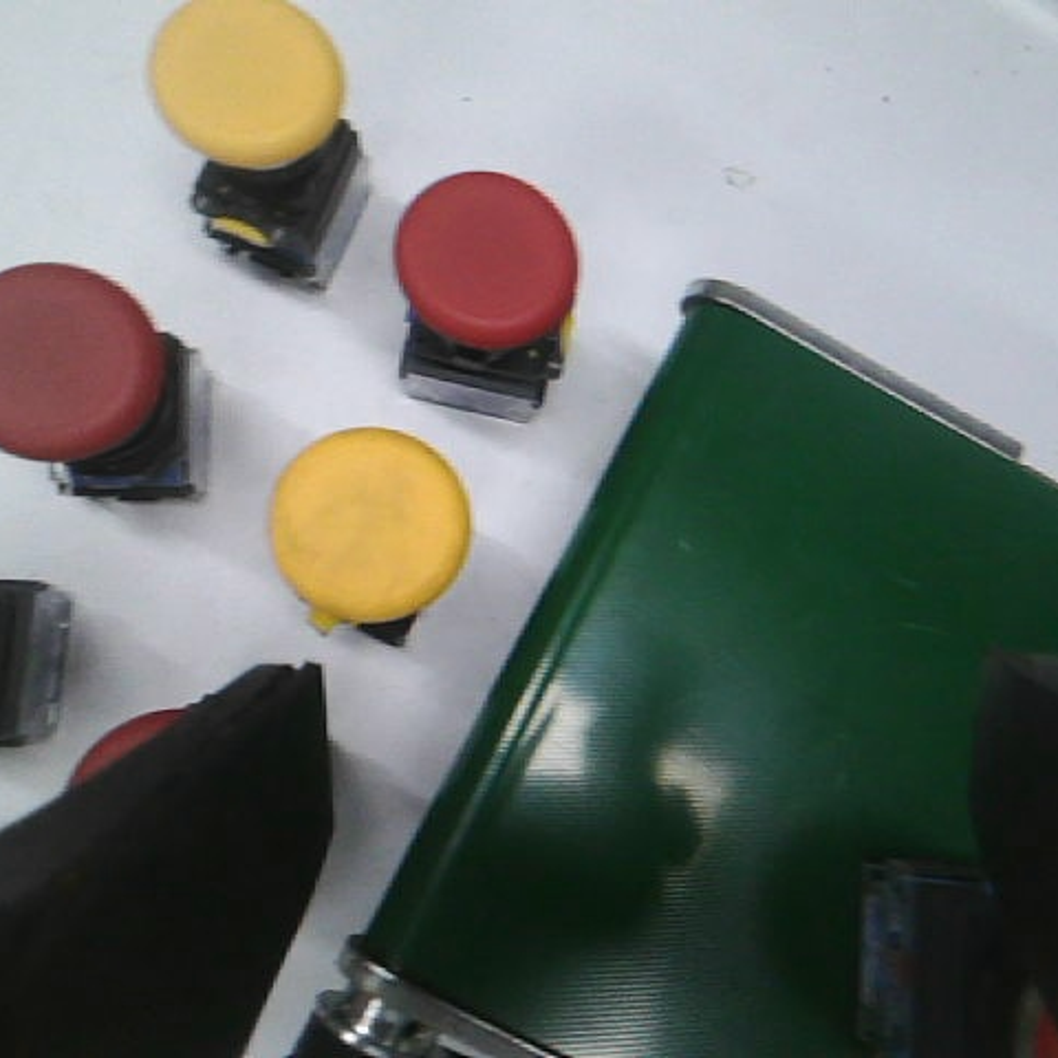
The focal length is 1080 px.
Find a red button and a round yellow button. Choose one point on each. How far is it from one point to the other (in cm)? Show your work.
Red button: pixel (56, 358), depth ≈ 20.2 cm
Round yellow button: pixel (245, 71), depth ≈ 22.1 cm
Gap in the image plane ≈ 6.6 cm
Depth gap = 22.1 − 20.2 = 1.9 cm
Total distance = √(gap in the image plane² + depth gap²) = √(6.6² + 1.9²) = 6.9 cm
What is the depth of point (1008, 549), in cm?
23.7
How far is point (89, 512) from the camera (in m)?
0.27
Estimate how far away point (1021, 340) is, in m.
0.33
